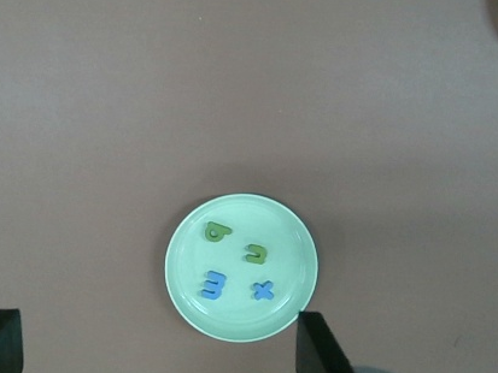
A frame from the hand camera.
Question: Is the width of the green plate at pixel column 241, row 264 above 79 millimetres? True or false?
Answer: True

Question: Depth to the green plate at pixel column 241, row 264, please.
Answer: About 63.1 centimetres

